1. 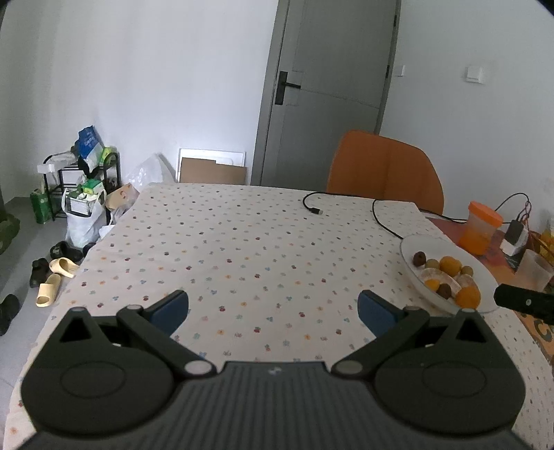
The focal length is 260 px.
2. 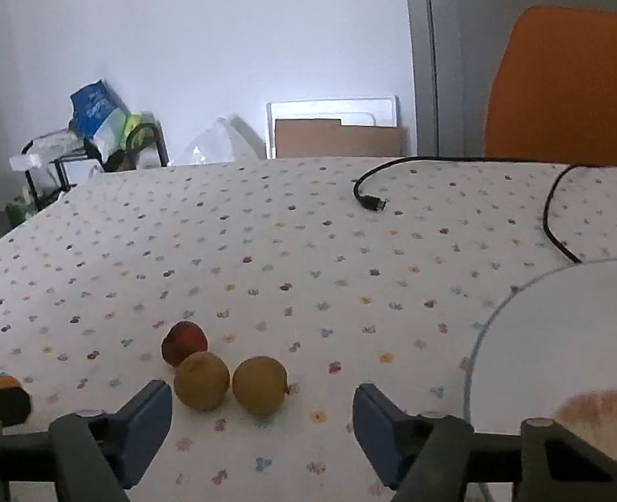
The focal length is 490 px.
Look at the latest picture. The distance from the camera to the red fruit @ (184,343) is 0.24 m.
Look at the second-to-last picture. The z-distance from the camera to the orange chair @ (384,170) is 0.83 m.
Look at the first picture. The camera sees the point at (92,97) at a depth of 1.30 m.
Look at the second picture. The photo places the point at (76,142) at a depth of 1.84 m.
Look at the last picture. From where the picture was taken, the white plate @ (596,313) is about 0.21 m away.
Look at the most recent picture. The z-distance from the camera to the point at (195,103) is 1.79 m.
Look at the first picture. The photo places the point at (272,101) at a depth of 1.54 m.
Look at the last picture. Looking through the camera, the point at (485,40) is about 1.41 m away.
